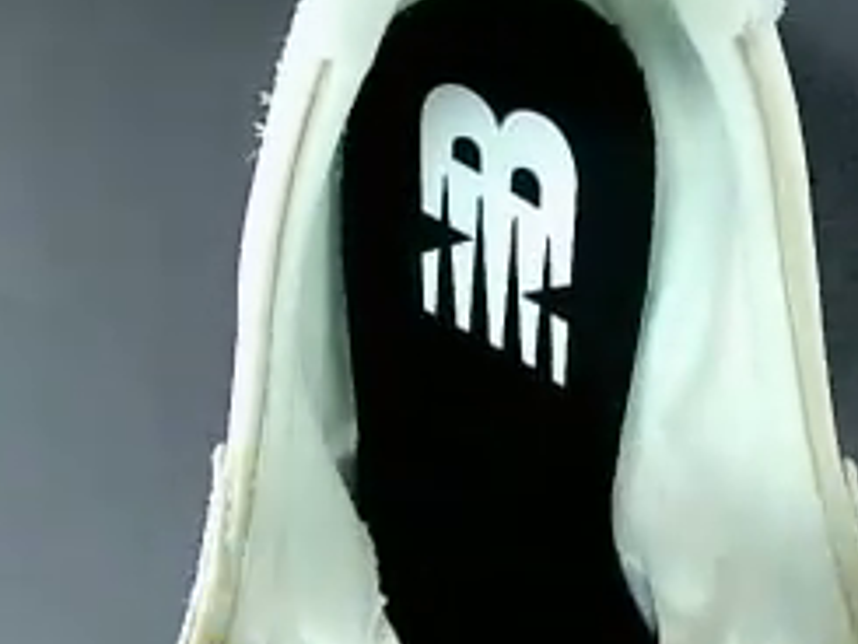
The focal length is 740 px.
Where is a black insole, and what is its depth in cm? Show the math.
Position in the image: (492, 355)
Opposite edges: (354, 404), (623, 401)
Span in pixels = sqrt((623 - 354)^2 + (404 - 401)^2) = 269 px
Actual span: about 5.5 cm
Distance from the camera = focal length * actual span / span in pixels = 740 * 5.5 / 269 = 15.1 cm
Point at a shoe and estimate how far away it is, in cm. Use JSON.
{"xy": [775, 491], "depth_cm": 11.1}
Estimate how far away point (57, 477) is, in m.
0.19
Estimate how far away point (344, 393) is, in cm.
14.5
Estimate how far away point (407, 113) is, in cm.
12.5
